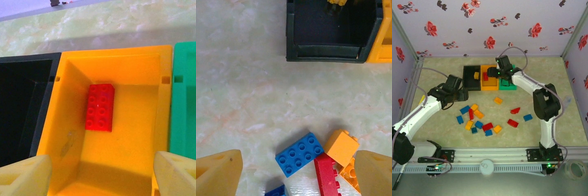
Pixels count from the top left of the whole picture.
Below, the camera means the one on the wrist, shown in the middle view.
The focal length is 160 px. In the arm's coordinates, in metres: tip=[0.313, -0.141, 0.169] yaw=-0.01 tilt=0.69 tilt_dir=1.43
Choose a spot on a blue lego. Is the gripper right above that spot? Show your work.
Blue lego: pixel (300, 154)
Where the gripper would land: (287, 134)
Gap right in the image ≈ 0.017 m
Gap up in the image ≈ -0.027 m
Image right, in the arm's axes = (cos(yaw), sin(yaw)) = (cos(-0.01), sin(-0.01)) = (1.000, -0.010)
Image up, in the arm's axes = (-sin(yaw), cos(yaw)) = (0.010, 1.000)
Move = gap right × image right + gap up × image up = 0.017 × (1.000, -0.010) + (-0.027) × (0.010, 1.000) = (0.017, -0.027) m
New position = tip + move = (0.313, -0.141) + (0.017, -0.027) = (0.330, -0.168) m
Length of the move = √(0.017² + (-0.027)²) = 0.032 m
Lined up (within 0.02 m)? 0.032 ≥ 0.02, so no
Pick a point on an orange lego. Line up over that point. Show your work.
Orange lego: pixel (341, 146)
Where the gripper would land: (287, 134)
Gap right in the image ≈ 0.073 m
Gap up in the image ≈ -0.014 m
Image right, in the arm's axes = (cos(yaw), sin(yaw)) = (cos(-0.01), sin(-0.01)) = (1.000, -0.010)
Image up, in the arm's axes = (-sin(yaw), cos(yaw)) = (0.010, 1.000)
Move = gap right × image right + gap up × image up = 0.073 × (1.000, -0.010) + (-0.014) × (0.010, 1.000) = (0.073, -0.015) m
New position = tip + move = (0.313, -0.141) + (0.073, -0.015) = (0.386, -0.156) m
Length of the move = √(0.073² + (-0.015)²) = 0.075 m
Already lined up (within 0.02 m)? 0.075 ≥ 0.02, so no
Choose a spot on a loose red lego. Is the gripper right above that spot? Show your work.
Loose red lego: pixel (327, 175)
Where the gripper would land: (287, 134)
Gap right in the image ≈ 0.054 m
Gap up in the image ≈ -0.052 m
Image right, in the arm's axes = (cos(yaw), sin(yaw)) = (cos(-0.01), sin(-0.01)) = (1.000, -0.010)
Image up, in the arm's axes = (-sin(yaw), cos(yaw)) = (0.010, 1.000)
Move = gap right × image right + gap up × image up = 0.054 × (1.000, -0.010) + (-0.052) × (0.010, 1.000) = (0.053, -0.053) m
New position = tip + move = (0.313, -0.141) + (0.053, -0.053) = (0.366, -0.194) m
Length of the move = √(0.053² + (-0.053)²) = 0.075 m
Lined up (within 0.02 m)? 0.075 ≥ 0.02, so no
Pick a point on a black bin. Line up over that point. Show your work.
Black bin: pixel (329, 30)
Where the gripper would land: (287, 134)
Gap right in the image ≈ 0.065 m
Gap up in the image ≈ 0.173 m
Image right, in the arm's axes = (cos(yaw), sin(yaw)) = (cos(-0.01), sin(-0.01)) = (1.000, -0.010)
Image up, in the arm's axes = (-sin(yaw), cos(yaw)) = (0.010, 1.000)
Move = gap right × image right + gap up × image up = 0.065 × (1.000, -0.010) + 0.173 × (0.010, 1.000) = (0.067, 0.172) m
New position = tip + move = (0.313, -0.141) + (0.067, 0.172) = (0.380, 0.031) m
Length of the move = √(0.067² + 0.172²) = 0.185 m
Already lined up (within 0.02 m)? 0.185 ≥ 0.02, so no
